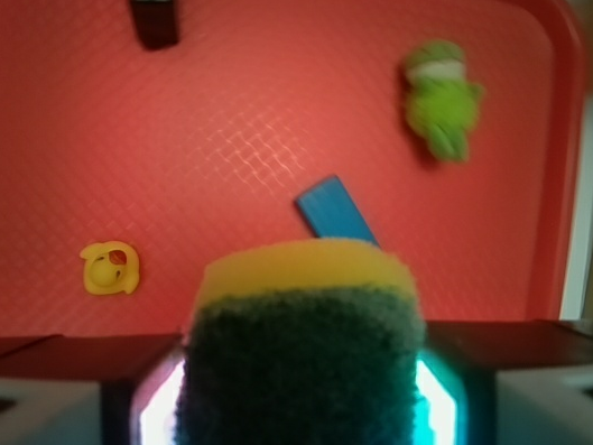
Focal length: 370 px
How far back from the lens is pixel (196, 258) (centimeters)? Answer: Around 23.3 centimeters
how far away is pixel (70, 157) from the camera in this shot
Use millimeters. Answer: Around 214 millimeters
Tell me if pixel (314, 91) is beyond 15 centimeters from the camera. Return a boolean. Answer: True
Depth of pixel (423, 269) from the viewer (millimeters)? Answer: Around 264 millimeters
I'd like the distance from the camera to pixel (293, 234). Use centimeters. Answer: Around 24.4 centimeters
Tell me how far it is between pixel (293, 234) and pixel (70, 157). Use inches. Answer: Around 5.7 inches
